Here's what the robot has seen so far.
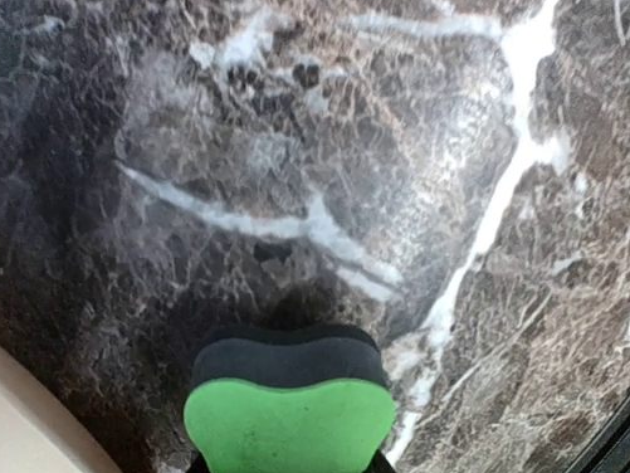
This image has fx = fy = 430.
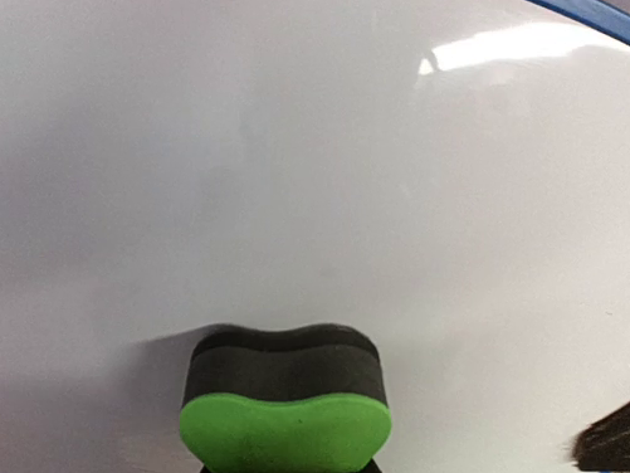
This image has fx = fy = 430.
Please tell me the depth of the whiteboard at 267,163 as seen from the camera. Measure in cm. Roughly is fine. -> 7 cm from the camera.
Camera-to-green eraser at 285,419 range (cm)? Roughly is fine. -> Roughly 7 cm from the viewpoint.
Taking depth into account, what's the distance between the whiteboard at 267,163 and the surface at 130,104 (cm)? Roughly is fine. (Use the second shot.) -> roughly 3 cm
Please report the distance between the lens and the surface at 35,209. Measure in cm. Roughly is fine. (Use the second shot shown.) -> 7 cm.
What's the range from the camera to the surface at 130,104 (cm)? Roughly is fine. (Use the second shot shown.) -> Roughly 7 cm from the viewpoint.
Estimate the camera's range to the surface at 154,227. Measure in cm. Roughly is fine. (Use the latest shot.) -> That's 8 cm.
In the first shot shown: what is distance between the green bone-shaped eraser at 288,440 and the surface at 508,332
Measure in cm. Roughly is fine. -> Close to 7 cm.
